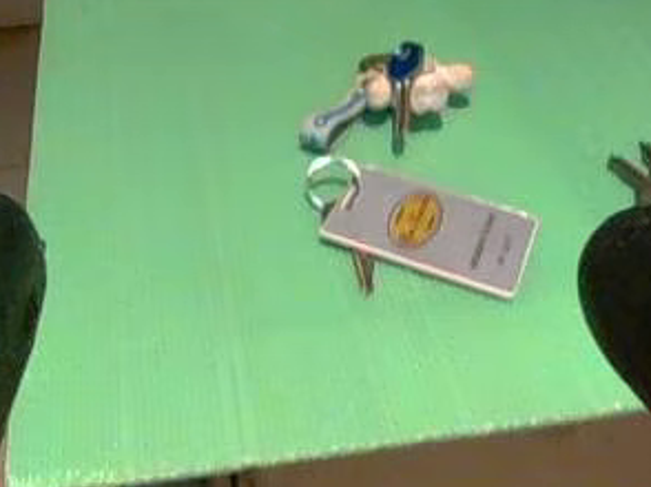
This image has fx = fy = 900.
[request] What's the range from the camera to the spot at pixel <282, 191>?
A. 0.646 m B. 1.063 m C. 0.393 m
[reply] C
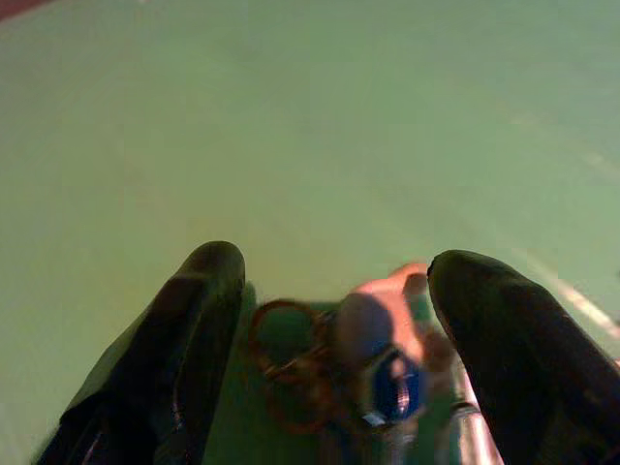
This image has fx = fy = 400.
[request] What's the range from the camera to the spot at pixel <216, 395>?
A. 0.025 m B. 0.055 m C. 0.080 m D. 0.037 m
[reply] C
